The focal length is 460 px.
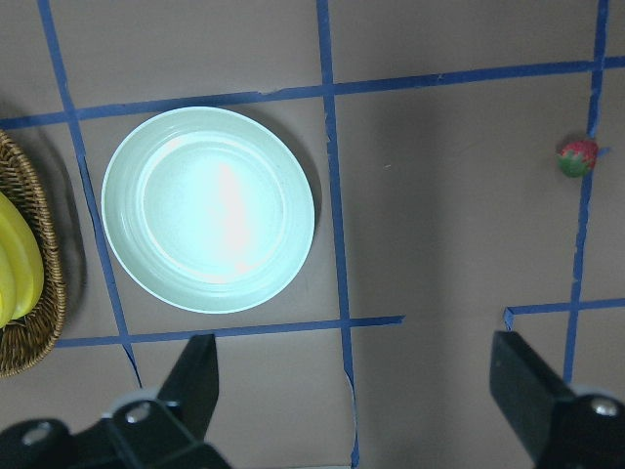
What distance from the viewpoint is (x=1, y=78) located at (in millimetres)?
408

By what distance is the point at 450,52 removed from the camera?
0.398m

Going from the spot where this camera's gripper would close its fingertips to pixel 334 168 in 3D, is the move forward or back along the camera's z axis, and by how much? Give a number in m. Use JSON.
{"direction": "forward", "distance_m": 0.272}

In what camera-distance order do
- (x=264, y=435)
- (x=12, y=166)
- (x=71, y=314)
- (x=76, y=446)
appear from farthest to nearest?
(x=264, y=435)
(x=71, y=314)
(x=12, y=166)
(x=76, y=446)

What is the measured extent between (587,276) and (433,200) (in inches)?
7.19

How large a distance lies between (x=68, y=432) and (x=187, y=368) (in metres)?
0.030

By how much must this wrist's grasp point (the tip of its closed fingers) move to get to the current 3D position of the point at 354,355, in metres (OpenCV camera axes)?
(0.025, 0.094, 0.338)

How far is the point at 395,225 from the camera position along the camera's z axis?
0.449 meters

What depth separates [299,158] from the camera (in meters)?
0.429

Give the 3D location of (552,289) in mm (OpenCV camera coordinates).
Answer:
(239, 59, 471)

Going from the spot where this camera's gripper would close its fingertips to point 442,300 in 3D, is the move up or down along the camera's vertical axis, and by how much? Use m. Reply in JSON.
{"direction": "down", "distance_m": 0.032}

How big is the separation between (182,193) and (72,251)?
0.134 metres

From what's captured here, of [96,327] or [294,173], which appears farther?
[96,327]

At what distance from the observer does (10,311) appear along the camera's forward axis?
16.31 inches

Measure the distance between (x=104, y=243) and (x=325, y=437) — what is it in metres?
0.328

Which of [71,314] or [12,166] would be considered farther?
[71,314]

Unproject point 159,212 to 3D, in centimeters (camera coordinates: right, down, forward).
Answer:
(-15.5, -2.0, 44.1)

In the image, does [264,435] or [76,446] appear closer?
[76,446]

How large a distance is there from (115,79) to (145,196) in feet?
0.353

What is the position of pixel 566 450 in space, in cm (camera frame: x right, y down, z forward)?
(4.3, 3.8, 8.0)

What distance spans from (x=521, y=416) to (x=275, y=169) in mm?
332

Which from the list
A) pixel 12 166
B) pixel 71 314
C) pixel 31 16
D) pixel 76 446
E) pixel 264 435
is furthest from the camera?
pixel 264 435

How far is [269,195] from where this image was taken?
1.422 feet

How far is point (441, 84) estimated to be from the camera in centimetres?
40.6

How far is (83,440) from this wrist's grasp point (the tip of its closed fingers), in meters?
0.088

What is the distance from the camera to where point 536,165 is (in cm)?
42.9

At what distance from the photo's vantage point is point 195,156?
42.4 centimetres
